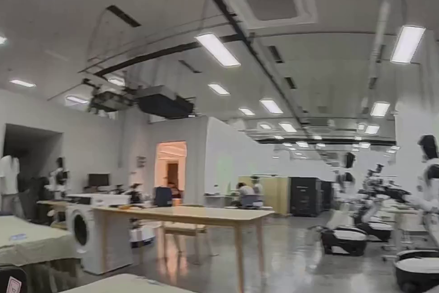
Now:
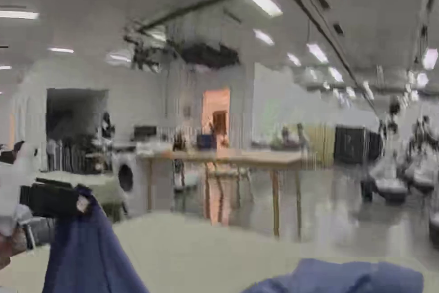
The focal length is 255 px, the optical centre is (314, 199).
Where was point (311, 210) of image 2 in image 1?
[270, 263]
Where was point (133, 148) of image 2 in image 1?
[88, 199]
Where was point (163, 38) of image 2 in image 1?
[121, 84]
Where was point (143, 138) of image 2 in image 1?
[98, 188]
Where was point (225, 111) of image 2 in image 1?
[178, 162]
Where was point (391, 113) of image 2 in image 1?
[347, 165]
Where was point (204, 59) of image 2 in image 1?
[160, 108]
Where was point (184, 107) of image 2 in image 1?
[138, 157]
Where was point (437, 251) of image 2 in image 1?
out of view
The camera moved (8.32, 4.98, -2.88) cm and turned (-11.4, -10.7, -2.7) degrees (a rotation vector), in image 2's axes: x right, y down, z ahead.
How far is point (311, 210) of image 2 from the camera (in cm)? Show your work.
In image 1: (270, 263)
Lens distortion: small
Corrected for the turn = (270, 263) rotated by (11.4, 10.7, 2.7) degrees = (317, 209)
Parallax in x = 317 − 311 = 6 px, too small to triangulate
Depth by eye ≈ 333.6 cm
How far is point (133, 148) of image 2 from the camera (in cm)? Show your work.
In image 1: (88, 199)
Lens distortion: too large to triangulate
Depth by eye ≈ 233.9 cm
